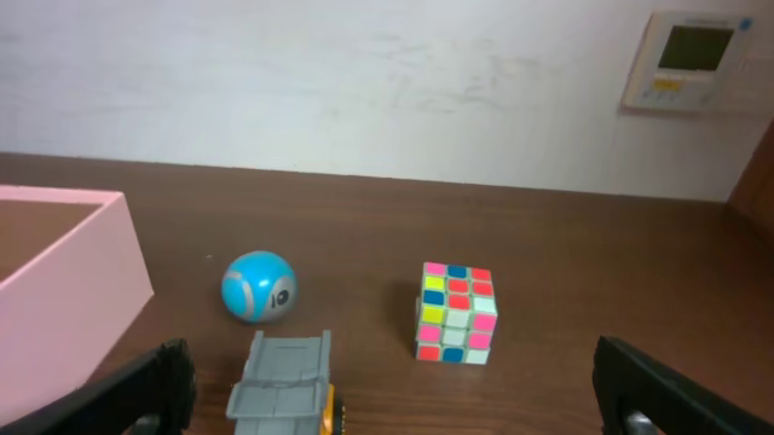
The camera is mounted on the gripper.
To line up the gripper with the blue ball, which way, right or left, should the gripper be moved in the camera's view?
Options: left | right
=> left
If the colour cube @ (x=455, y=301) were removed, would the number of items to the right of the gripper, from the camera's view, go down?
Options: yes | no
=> yes
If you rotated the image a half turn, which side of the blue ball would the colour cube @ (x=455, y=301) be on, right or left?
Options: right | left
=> left
